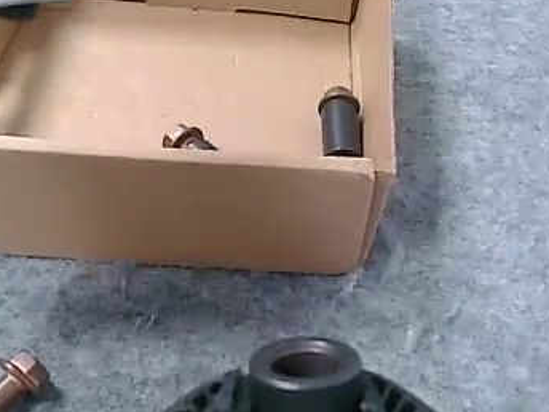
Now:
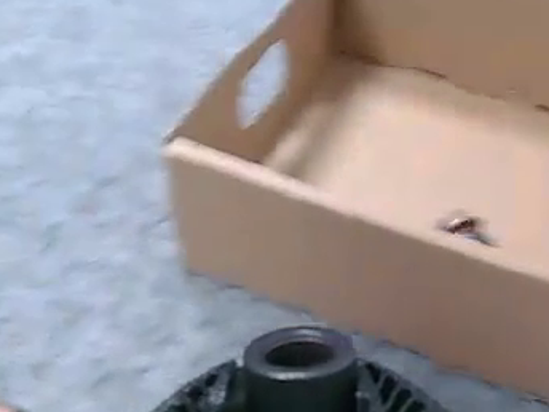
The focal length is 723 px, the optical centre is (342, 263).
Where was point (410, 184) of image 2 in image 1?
[133, 112]
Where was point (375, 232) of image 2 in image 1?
[84, 167]
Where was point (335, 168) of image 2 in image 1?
[56, 114]
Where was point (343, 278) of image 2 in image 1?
[78, 216]
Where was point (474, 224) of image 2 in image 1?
[199, 134]
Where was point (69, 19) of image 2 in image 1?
out of view
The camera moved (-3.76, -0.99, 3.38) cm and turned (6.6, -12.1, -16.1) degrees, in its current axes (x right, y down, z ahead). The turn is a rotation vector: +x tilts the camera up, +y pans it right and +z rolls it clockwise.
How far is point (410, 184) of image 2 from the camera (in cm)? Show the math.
In image 1: (133, 112)
Lens distortion: small
Corrected for the turn = (133, 112) rotated by (-6.6, 12.1, 16.1) degrees = (327, 171)
Parallax in x = 327 - 410 = -83 px
Pixels from centre = 327 - 342 = -15 px
Depth = (focal length * move right - pixels from centre * move ahead) / parallax = (723 * (-3.76) - (-15) * 3.38) / (-83) = (-2718.48 - (-50.7)) / (-83) = -2667.78 / (-83) = 32.1 cm
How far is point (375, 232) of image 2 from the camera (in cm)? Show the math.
In image 1: (84, 167)
Lens distortion: small
Corrected for the turn = (84, 167) rotated by (-6.6, 12.1, 16.1) degrees = (269, 210)
Parallax in x = 269 - 375 = -106 px
Pixels from centre = 269 - 342 = -73 px
Depth = (focal length * move right - pixels from centre * move ahead) / parallax = (723 * (-3.76) - (-73) * 3.38) / (-106) = (-2718.48 - (-246.74)) / (-106) = -2471.74 / (-106) = 23.3 cm
